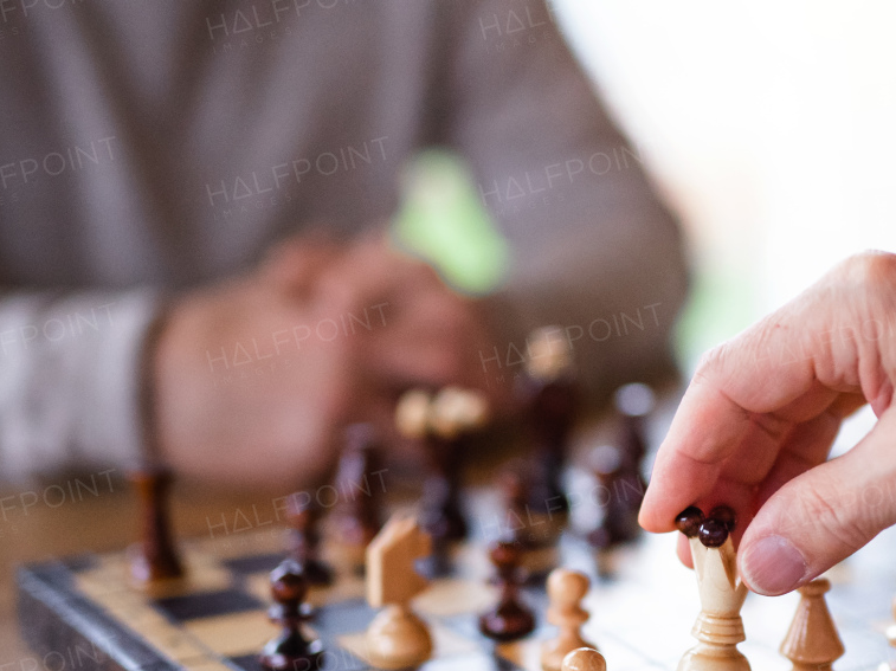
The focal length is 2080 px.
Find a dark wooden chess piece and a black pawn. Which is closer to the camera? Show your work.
Dark wooden chess piece: pixel (359, 488), depth ≈ 106.2 cm
Black pawn: pixel (290, 623), depth ≈ 85.0 cm
Comparison: 85.0 < 106.2
Closer to the camera: black pawn
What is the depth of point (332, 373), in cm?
130.0
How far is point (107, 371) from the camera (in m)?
1.322
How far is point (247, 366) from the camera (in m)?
1.319
